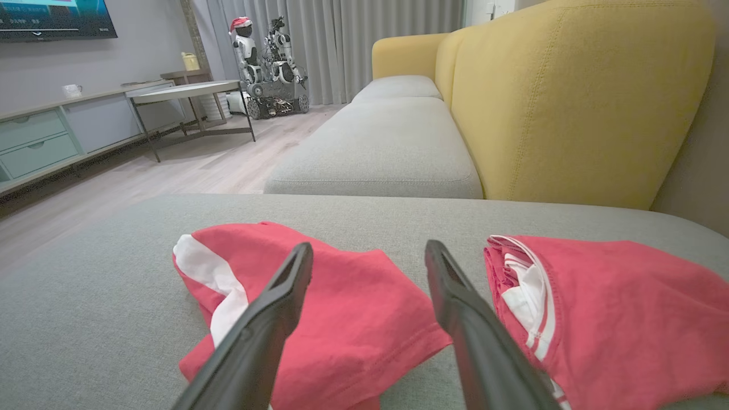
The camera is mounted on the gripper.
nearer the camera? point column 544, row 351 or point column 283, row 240 Comparing how far point column 544, row 351 and point column 283, row 240 are from the camera, the nearer is point column 544, row 351.
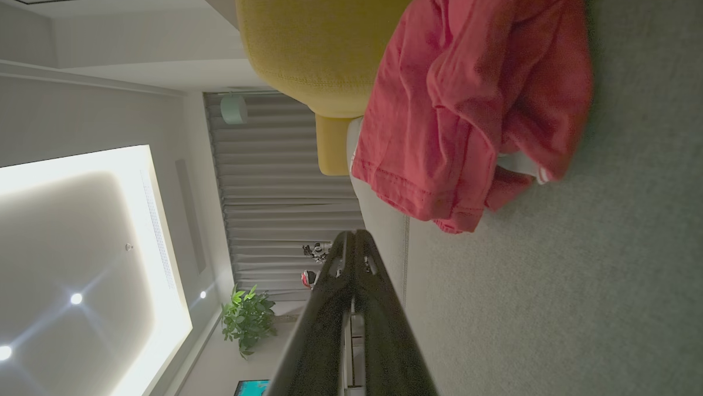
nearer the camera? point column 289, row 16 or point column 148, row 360 Comparing how far point column 289, row 16 and point column 148, row 360 are from the camera, the nearer is point column 289, row 16.
